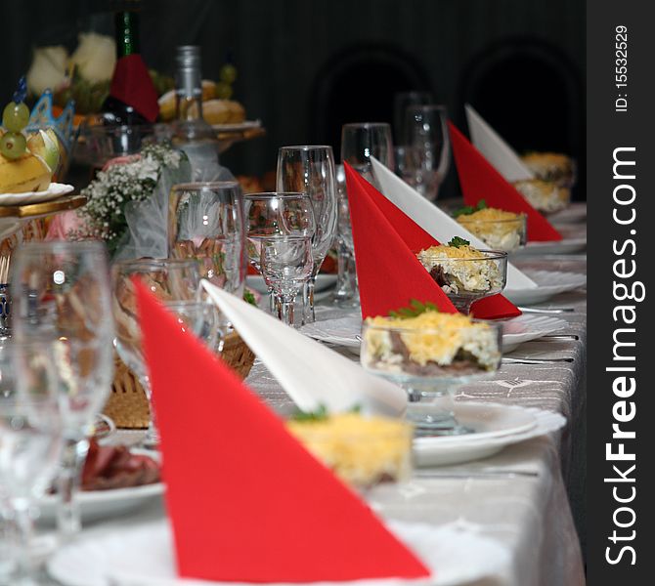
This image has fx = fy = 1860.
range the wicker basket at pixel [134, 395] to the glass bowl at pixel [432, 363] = 25cm
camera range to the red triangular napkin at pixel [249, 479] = 108cm
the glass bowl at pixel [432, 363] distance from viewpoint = 129cm
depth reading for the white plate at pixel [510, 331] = 172cm
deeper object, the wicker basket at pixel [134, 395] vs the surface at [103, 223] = the surface at [103, 223]
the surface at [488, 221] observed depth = 218cm
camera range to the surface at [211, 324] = 132cm
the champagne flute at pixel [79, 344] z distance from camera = 113cm
